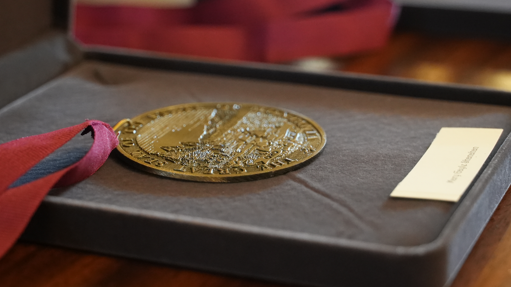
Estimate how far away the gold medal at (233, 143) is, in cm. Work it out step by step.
Edges: (119, 141), (325, 141)
True size ≈ 7.3 cm
Size in the image = 325 - 119 = 206 px
Focal length ≈ 1290 px
Depth = focal length × true size / size in the image = 1290 × 7.3 / 206 = 45.7 cm
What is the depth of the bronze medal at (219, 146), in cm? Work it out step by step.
Edges: (118, 141), (325, 141)
True size ≈ 7.3 cm
Size in the image = 325 - 118 = 207 px
Depth = focal length × true size / size in the image = 1290 × 7.3 / 207 = 45.5 cm
